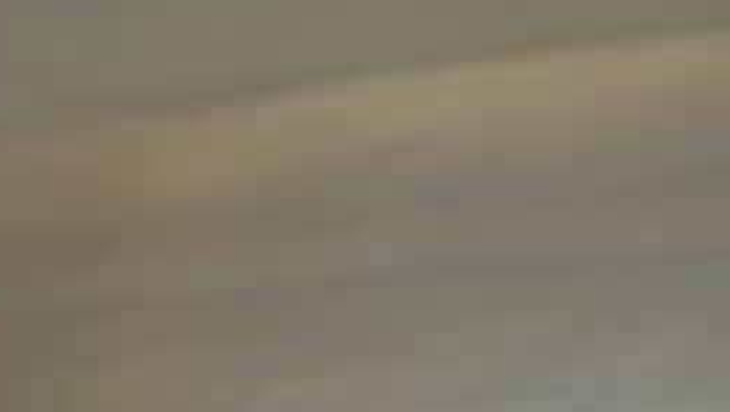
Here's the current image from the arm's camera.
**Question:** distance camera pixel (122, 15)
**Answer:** 55.7 cm

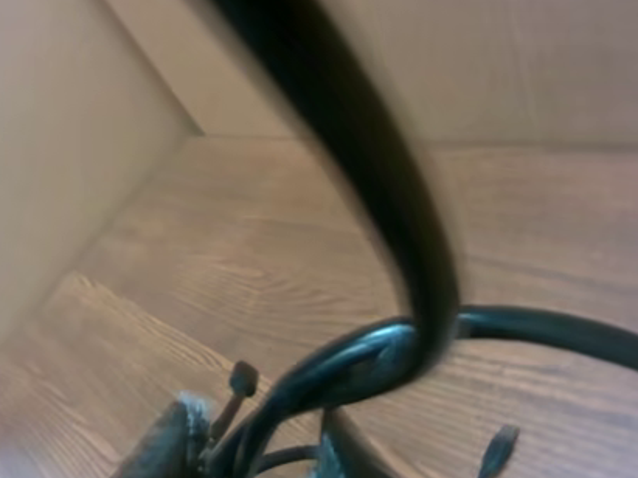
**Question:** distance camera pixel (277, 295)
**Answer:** 62.8 cm

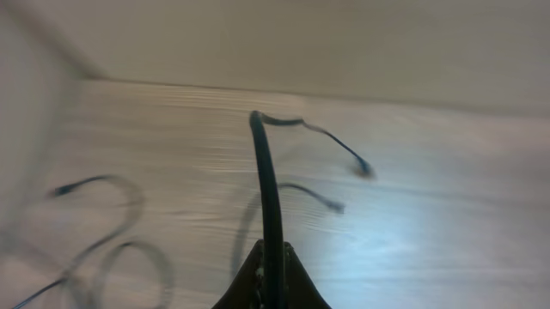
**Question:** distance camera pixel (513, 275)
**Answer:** 41.4 cm

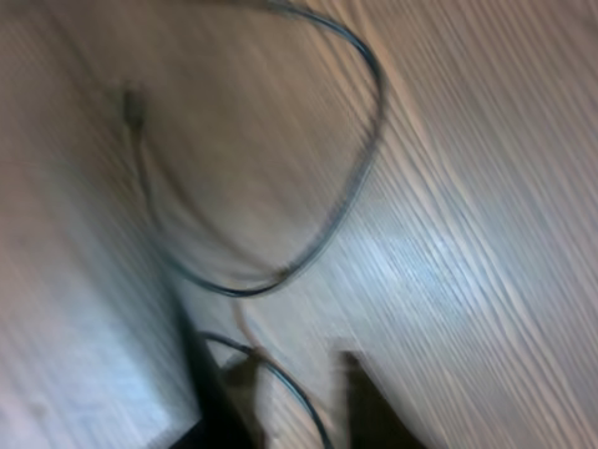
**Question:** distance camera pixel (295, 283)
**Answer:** 28.1 cm

